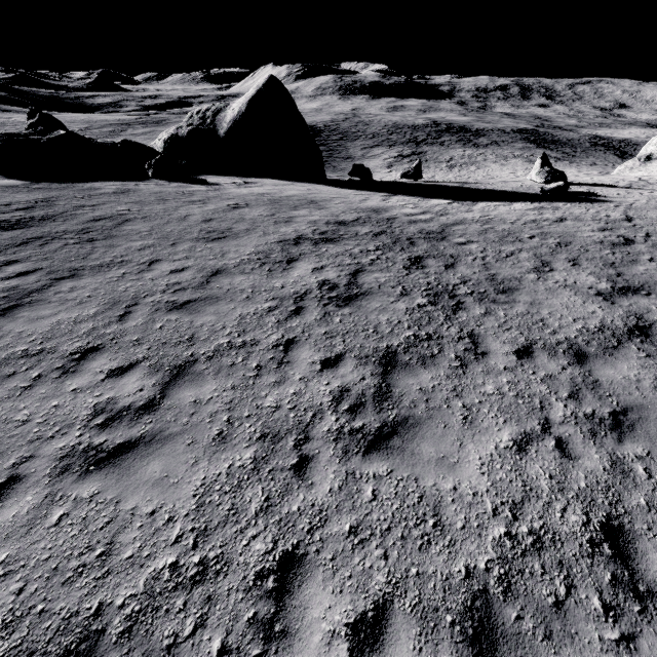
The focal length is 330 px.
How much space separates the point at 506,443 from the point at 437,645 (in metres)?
2.92

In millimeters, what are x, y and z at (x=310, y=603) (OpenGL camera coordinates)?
(-197, -3009, -3600)

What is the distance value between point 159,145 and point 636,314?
2979 cm

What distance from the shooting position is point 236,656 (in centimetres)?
326

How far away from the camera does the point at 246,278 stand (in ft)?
30.6

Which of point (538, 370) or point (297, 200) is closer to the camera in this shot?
point (538, 370)

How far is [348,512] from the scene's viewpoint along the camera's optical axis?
436 cm

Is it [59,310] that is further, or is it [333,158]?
[333,158]

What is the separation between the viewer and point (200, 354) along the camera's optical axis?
6.80m

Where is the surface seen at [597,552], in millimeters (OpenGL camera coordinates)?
(3307, -2753, -4031)

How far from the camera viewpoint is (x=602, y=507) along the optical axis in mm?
4465

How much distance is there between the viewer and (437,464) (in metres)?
4.94

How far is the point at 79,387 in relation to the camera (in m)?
6.04

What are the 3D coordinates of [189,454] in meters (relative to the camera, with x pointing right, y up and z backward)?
(-2.12, -1.92, -5.02)

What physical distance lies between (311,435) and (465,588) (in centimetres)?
271

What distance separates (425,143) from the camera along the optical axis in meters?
58.8

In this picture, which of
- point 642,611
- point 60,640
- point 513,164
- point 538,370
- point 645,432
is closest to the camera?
point 60,640

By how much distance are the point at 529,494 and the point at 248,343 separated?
18.2ft

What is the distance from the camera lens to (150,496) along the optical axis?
177 inches

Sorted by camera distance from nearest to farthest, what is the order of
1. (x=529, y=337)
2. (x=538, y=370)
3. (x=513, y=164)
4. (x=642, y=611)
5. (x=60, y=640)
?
(x=60, y=640)
(x=642, y=611)
(x=538, y=370)
(x=529, y=337)
(x=513, y=164)

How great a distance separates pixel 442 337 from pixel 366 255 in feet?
14.9

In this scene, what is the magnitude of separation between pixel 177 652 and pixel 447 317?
24.1ft

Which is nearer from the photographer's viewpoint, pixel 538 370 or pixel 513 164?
pixel 538 370
